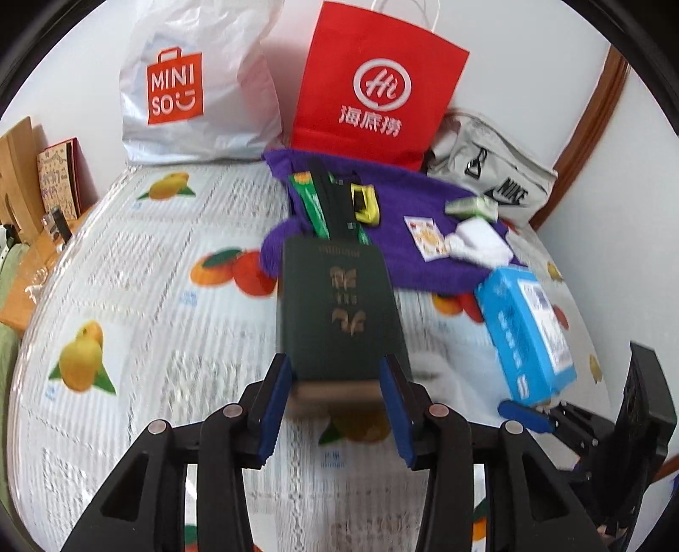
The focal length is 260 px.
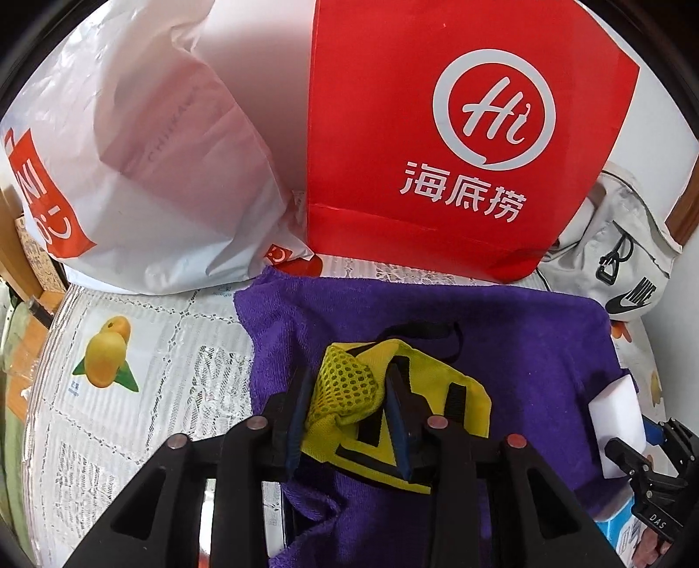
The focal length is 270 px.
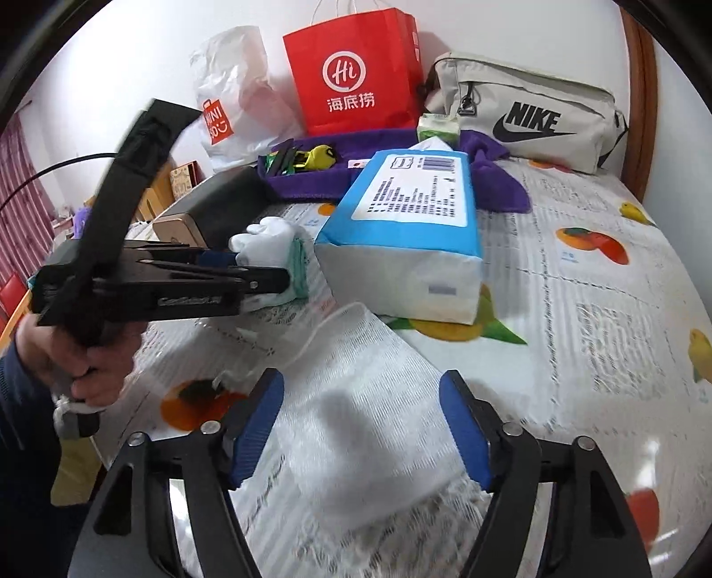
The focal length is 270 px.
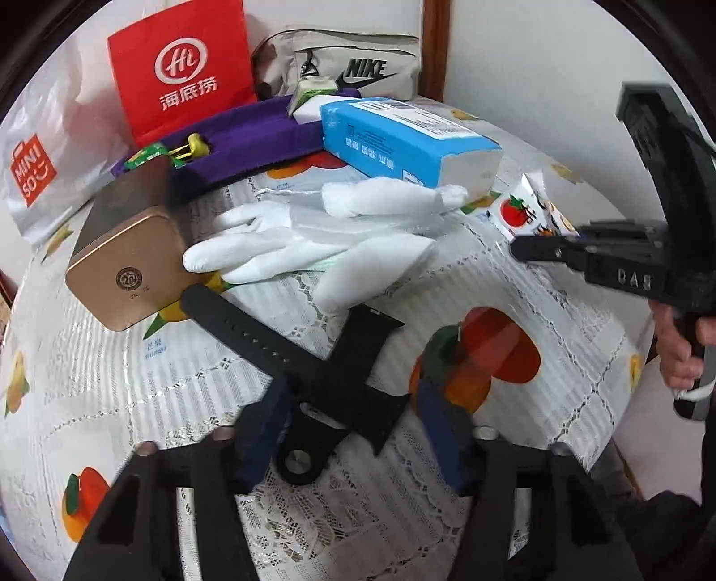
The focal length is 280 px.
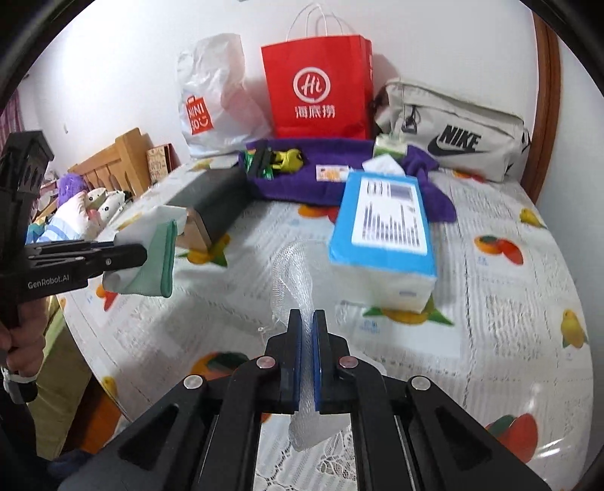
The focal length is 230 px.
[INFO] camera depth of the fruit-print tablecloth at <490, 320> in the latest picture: 17.1 centimetres
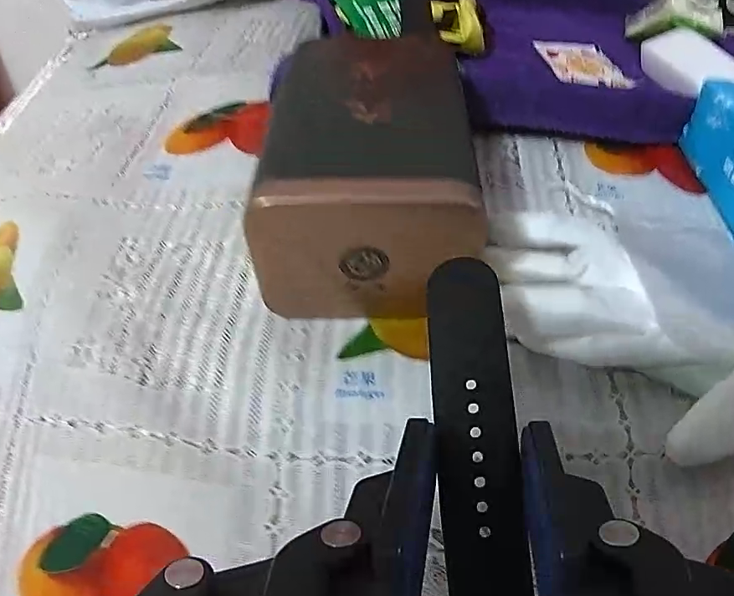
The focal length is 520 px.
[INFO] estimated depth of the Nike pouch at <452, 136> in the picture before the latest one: 35.2 centimetres
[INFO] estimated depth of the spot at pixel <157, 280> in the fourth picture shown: 13.4 centimetres
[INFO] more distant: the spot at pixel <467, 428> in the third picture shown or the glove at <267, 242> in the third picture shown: The glove at <267, 242> in the third picture shown
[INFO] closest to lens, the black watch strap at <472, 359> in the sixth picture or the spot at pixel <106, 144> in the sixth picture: The black watch strap at <472, 359> in the sixth picture
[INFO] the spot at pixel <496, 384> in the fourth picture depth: 12.2 centimetres
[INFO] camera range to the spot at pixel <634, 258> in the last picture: 20.0 centimetres
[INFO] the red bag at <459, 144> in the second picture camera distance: 13.4 centimetres
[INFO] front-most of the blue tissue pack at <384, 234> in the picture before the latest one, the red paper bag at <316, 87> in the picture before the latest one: The blue tissue pack
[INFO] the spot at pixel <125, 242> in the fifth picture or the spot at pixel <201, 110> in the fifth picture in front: The spot at pixel <125, 242> in the fifth picture
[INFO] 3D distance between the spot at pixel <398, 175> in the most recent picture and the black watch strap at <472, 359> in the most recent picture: 6.6 centimetres
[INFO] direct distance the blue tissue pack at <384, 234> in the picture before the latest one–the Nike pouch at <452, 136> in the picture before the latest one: 35.9 centimetres
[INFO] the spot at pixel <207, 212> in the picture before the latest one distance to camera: 25.9 centimetres
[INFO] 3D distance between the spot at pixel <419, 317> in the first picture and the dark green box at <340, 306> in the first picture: 12.6 centimetres
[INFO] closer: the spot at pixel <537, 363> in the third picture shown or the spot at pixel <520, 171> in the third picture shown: The spot at pixel <537, 363> in the third picture shown
